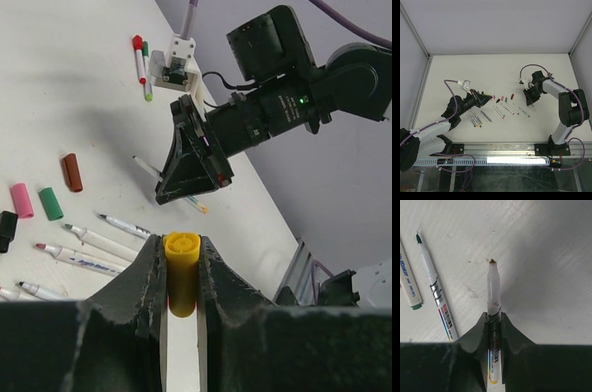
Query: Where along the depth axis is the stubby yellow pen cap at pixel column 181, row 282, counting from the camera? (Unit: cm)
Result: About 11.5 cm
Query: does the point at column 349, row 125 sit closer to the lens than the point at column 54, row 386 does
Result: Nope
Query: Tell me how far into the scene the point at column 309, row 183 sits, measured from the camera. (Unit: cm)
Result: About 76.2 cm
